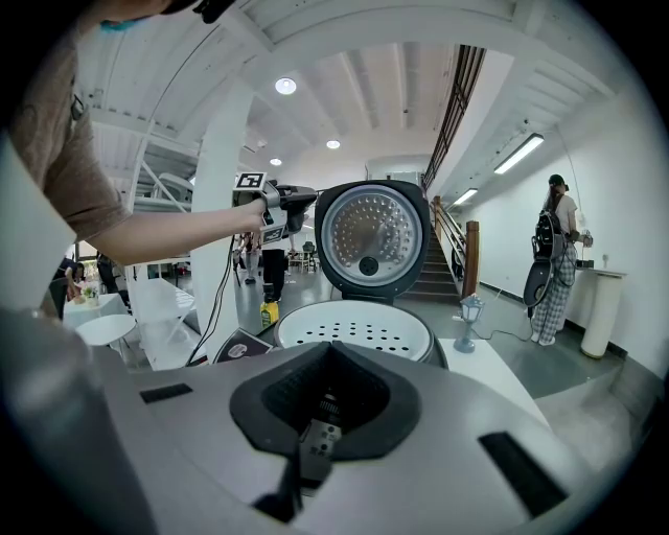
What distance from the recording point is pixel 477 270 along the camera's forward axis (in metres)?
1.814

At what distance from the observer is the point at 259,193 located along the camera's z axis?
28.9 centimetres

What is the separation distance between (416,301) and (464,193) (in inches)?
116.59

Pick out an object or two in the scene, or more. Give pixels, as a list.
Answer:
- open lid (373,239)

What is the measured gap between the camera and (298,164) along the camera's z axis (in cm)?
713.1

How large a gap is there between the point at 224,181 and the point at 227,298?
0.897m

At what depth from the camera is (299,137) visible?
577.4cm

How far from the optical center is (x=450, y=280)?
7.852ft

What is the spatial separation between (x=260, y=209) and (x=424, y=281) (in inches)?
112.80

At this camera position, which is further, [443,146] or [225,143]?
[443,146]

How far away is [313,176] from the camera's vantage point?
7.056m

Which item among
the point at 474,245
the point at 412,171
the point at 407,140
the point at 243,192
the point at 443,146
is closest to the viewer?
the point at 243,192

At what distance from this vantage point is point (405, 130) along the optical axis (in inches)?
203.93

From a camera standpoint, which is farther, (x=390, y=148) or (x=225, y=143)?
(x=390, y=148)

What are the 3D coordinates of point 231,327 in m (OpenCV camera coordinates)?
(-0.840, 0.518, 1.121)

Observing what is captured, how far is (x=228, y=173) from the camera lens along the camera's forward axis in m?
0.981

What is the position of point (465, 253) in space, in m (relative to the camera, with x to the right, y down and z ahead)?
(1.975, -0.172, 1.957)

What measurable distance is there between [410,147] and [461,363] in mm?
7700
